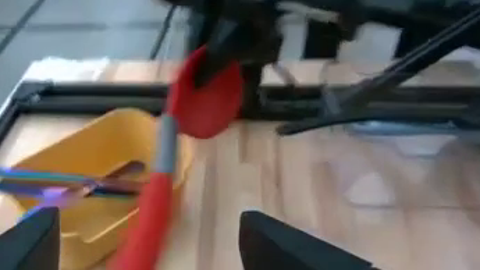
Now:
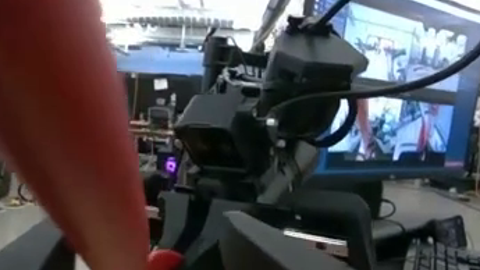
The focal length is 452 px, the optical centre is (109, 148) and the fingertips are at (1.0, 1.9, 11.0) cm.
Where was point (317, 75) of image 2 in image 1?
out of view
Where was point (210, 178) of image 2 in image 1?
out of view
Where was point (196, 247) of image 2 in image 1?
[216, 35]
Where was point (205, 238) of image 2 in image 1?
[223, 26]
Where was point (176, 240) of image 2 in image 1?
[199, 31]
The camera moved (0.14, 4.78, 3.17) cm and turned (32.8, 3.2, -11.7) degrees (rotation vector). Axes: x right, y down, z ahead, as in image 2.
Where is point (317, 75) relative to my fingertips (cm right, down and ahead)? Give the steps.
Same point in image 1: out of view, so can't triangulate
Depth by eye ≈ 31.1 cm
Right of the camera = (x - centre x) · depth / focal length = (317 - 109) · 31.1 / 452 = 14.3 cm
Down from the camera = (y - centre y) · depth / focal length = (75 - 148) · 31.1 / 452 = -5.0 cm
From the fingertips = (right, down, depth) - fingertips = (14.3, -5.0, 31.1) - (1.0, 1.9, 11.0) = (13.3, -6.9, 20.1) cm
Between the fingers? no
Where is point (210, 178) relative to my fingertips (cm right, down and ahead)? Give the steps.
Same point in image 1: out of view, so can't triangulate
Depth by eye ≈ 33.1 cm
Right of the camera = (x - centre x) · depth / focal length = (210 - 109) · 33.1 / 452 = 7.4 cm
Down from the camera = (y - centre y) · depth / focal length = (178 - 148) · 33.1 / 452 = 2.2 cm
From the fingertips = (right, down, depth) - fingertips = (7.4, 2.2, 33.1) - (1.0, 1.9, 11.0) = (6.4, 0.3, 22.1) cm
Between the fingers? no
